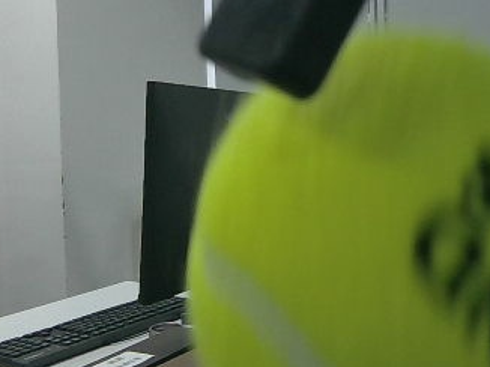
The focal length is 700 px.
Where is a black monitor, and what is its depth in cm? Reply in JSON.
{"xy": [187, 118], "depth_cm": 105.6}
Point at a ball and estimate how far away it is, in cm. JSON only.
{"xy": [406, 247], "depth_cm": 9.2}
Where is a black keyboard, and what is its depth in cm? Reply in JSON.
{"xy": [26, 352], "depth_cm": 115.2}
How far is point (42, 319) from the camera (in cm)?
140.6
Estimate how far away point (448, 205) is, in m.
0.09
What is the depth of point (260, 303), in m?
0.10
